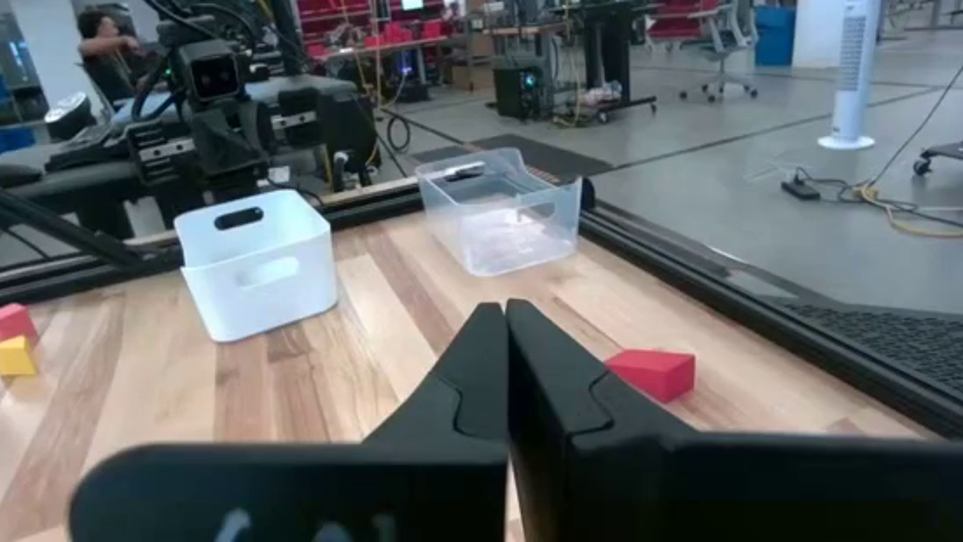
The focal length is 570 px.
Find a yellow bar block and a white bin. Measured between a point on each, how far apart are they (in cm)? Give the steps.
Yellow bar block: at (9, 352), depth ~ 51.1 cm
White bin: at (257, 254), depth ~ 49.9 cm
Offset across the image ~ 25.0 cm
Depth offset = 51.1 - 49.9 = 1.2 cm
Total distance = sqrt(offset across the image**2 + depth offset**2) = sqrt(25.0**2 + 1.2**2) = 25.0 cm
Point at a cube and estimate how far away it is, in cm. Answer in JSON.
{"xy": [658, 373], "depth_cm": 37.2}
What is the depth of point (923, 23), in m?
5.086
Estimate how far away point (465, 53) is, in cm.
513.6
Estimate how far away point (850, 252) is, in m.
2.235
